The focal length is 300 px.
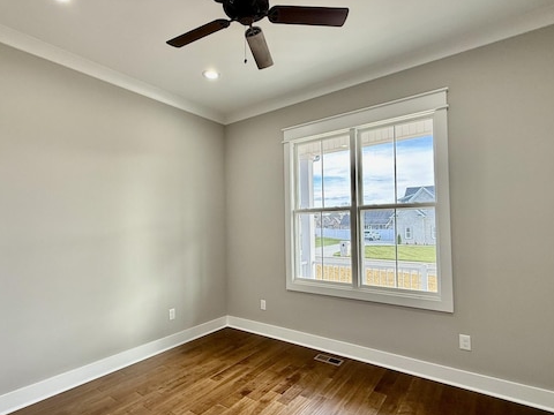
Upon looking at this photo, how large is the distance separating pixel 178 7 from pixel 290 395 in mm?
3002

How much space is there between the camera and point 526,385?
2.21 metres

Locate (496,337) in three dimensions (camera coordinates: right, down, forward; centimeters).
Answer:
(169, 101, 232)

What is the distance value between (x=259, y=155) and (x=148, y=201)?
1461 millimetres

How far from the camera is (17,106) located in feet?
7.42

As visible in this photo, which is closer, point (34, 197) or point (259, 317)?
point (34, 197)

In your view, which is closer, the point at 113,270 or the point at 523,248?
the point at 523,248

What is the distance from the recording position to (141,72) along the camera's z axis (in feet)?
9.51

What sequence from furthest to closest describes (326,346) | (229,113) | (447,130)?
(229,113), (326,346), (447,130)

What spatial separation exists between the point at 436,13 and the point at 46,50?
305 centimetres

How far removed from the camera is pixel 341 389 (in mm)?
2428

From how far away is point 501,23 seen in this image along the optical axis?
7.79ft

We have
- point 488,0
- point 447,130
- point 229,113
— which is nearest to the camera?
point 488,0

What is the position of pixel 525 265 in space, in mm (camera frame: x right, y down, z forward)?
(1838, 442, 2263)

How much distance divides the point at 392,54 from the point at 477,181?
133cm

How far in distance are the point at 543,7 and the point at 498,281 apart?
2.00 m

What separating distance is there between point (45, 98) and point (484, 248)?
3.77 meters

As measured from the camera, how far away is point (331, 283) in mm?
3226

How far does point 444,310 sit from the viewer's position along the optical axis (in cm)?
252

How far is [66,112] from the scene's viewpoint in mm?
2542

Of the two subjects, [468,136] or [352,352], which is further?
[352,352]

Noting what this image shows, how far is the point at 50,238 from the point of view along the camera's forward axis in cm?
237

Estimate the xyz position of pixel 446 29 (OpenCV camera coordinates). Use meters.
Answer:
(1.32, -1.39, 2.45)
